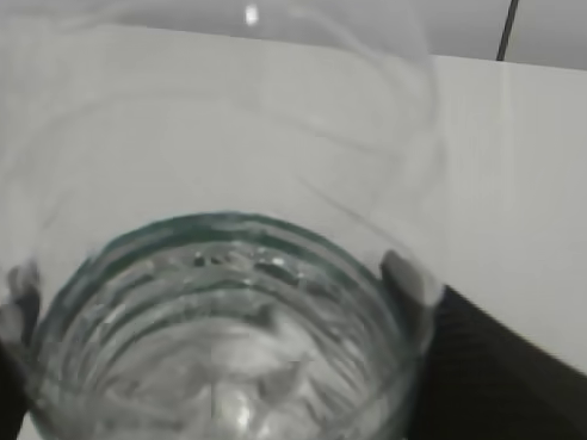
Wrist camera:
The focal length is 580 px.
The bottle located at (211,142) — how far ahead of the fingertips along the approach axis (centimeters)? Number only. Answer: 16.6
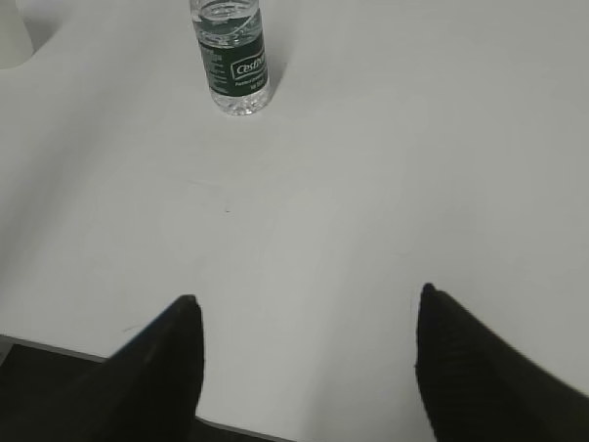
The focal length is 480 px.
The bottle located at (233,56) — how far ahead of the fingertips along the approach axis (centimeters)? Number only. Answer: 35.1
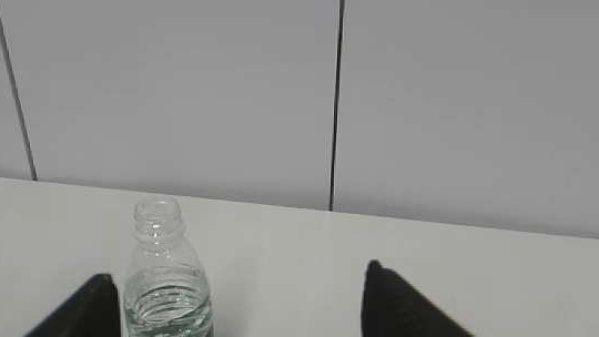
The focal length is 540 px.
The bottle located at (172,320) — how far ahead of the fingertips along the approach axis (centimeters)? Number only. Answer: 18.9
